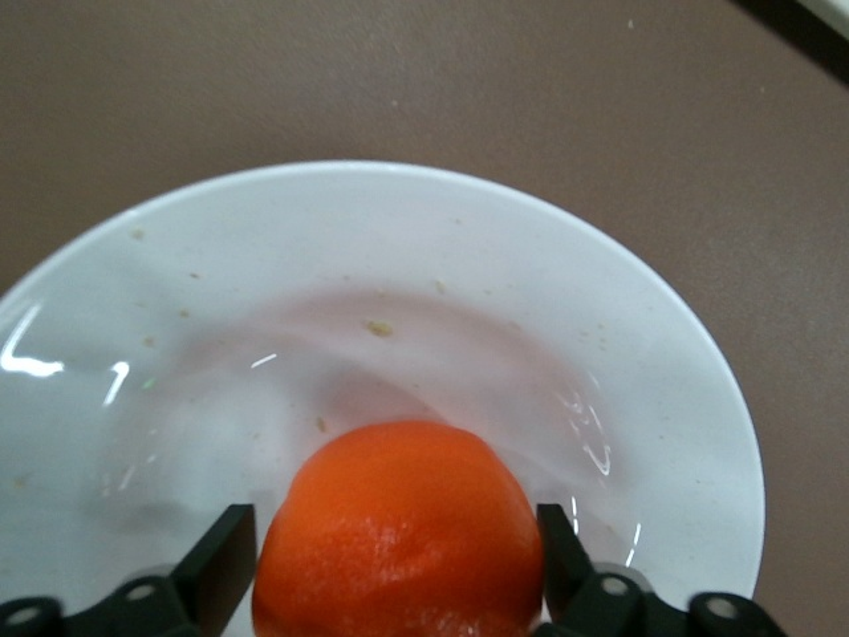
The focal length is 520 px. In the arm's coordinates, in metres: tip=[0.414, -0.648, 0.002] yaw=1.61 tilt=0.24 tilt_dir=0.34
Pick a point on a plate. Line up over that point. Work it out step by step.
Plate: at (663, 386)
Going straight down, the gripper lands at: (396, 508)
Offset right in the image ~ 0.076 m
Offset up in the image ~ 0.048 m
Image right, in the arm's axes = (cos(yaw), sin(yaw)) = (cos(1.61), sin(1.61)) = (-0.039, 0.999)
Image up, in the arm's axes = (-sin(yaw), cos(yaw)) = (-0.999, -0.039)
Move = offset right * image right + offset up * image up = 0.076 * (-0.039, 0.999) + 0.048 * (-0.999, -0.039) = (-0.051, 0.074) m
Target = tip + move = (0.414, -0.648) + (-0.051, 0.074) = (0.363, -0.574) m
Distance to move = sqrt((-0.051)**2 + 0.074**2) = 0.090 m
Lined up before the move (within 0.02 m)? 0.090 >= 0.02, so no
